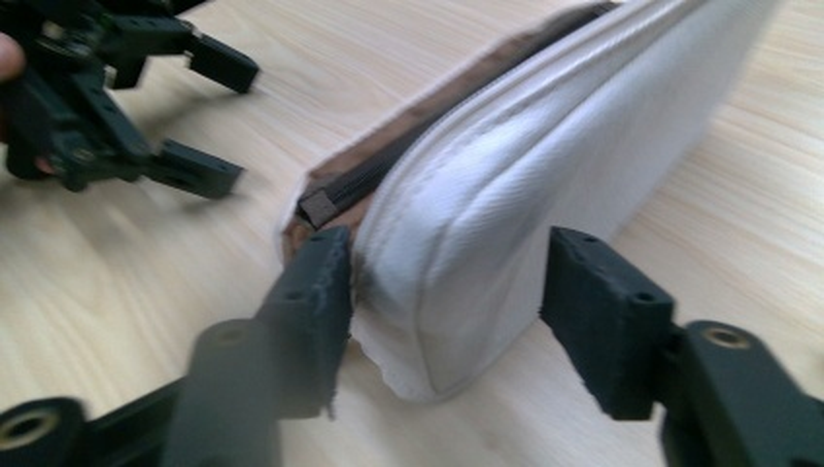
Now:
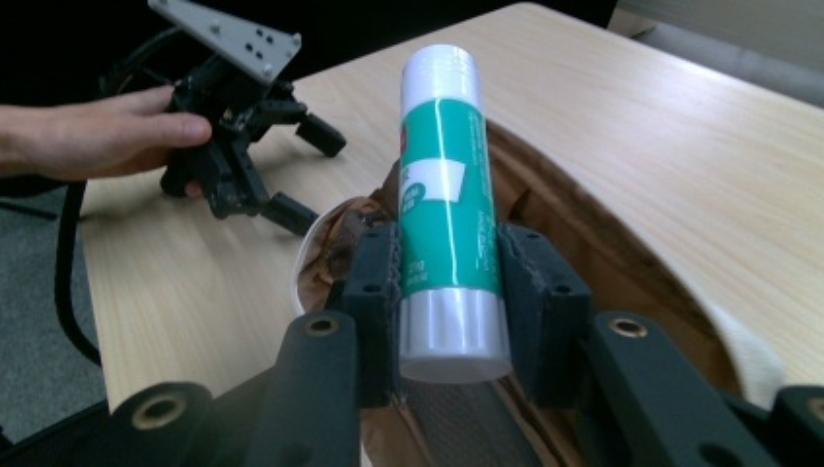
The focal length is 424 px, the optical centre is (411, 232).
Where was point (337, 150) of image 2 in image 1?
[248, 82]
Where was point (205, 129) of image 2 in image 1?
[7, 52]
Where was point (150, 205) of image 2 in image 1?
[1, 199]
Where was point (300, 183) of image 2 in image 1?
[205, 133]
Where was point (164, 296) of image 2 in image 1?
[24, 321]
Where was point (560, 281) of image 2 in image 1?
on the gripper
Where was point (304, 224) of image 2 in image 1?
[215, 181]
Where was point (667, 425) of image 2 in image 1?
on the gripper
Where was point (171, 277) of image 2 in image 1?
[34, 291]
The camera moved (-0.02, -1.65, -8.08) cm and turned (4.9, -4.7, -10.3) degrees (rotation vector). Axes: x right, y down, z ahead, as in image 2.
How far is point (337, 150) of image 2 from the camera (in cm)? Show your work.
Same point in image 1: (248, 82)
Lens distortion: small
With the camera's turn undone = (248, 82) rotated by (-4.9, 4.7, 10.3) degrees = (315, 103)
Parallax in y = 103 - 150 = -47 px
Pixels from centre = 103 - 232 = -129 px
Depth = (focal length * move down - pixels from centre * move ahead) / parallax = (424 * (-1.65) - (-129) * (-8.08)) / (-47) = (-699.6 - 1042.32) / (-47) = -1741.92 / (-47) = 37.1 cm
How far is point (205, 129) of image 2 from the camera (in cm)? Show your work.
Same point in image 1: (7, 52)
Lens distortion: small
With the camera's turn undone = (7, 52) rotated by (-4.9, 4.7, 10.3) degrees = (112, 45)
Parallax in x = 112 - 205 = -93 px
Pixels from centre = 112 - 411 = -299 px
Depth = (focal length * move right - pixels from centre * move ahead) / parallax = (424 * (-0.02) - (-299) * (-8.08)) / (-93) = (-8.48 - 2415.92) / (-93) = -2424.4 / (-93) = 26.1 cm
